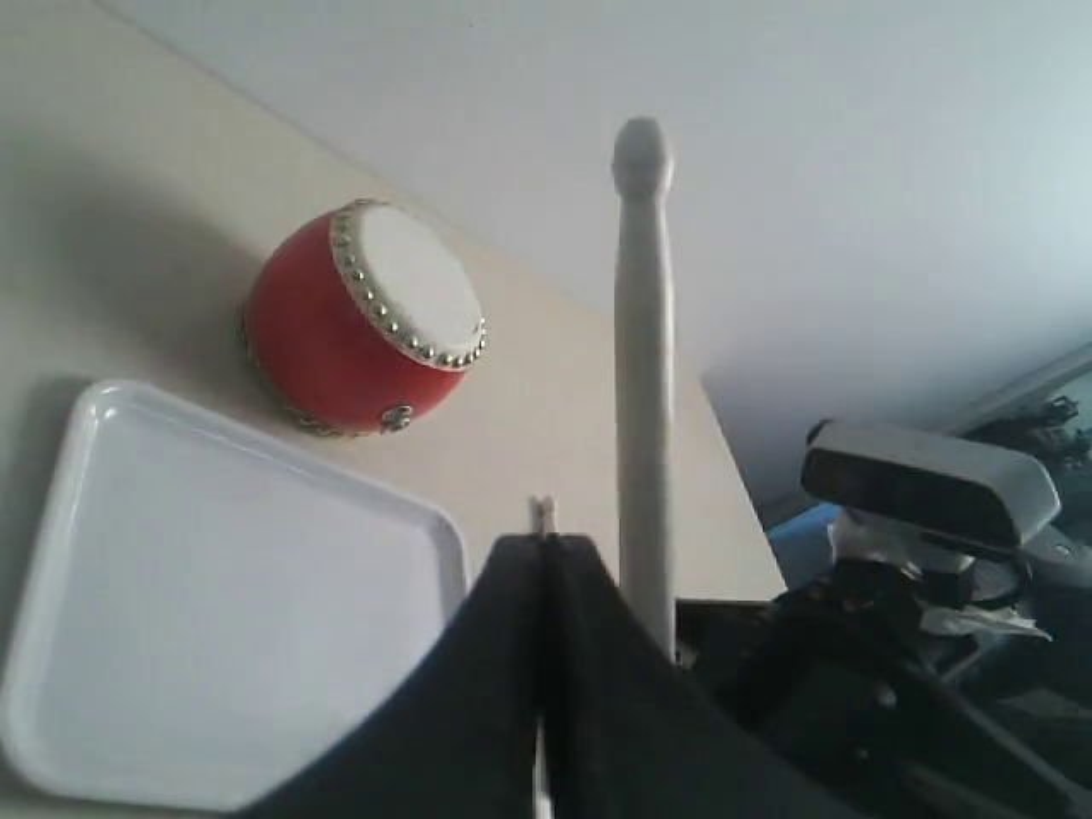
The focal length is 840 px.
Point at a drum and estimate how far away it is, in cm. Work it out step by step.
Position in the image: (362, 311)
Edges: (297, 230), (428, 410)
Span in pixels = √((428 − 297)² + (410 − 230)²) = 223 px
True span ≈ 13.2 cm
Distance = focal length × true span ÷ span in pixels = 840 × 13.2 ÷ 223 = 49.7 cm
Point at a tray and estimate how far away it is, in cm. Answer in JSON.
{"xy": [232, 596], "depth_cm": 42.3}
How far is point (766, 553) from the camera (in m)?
0.988
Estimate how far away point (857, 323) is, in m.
1.130
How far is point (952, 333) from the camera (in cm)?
120.6
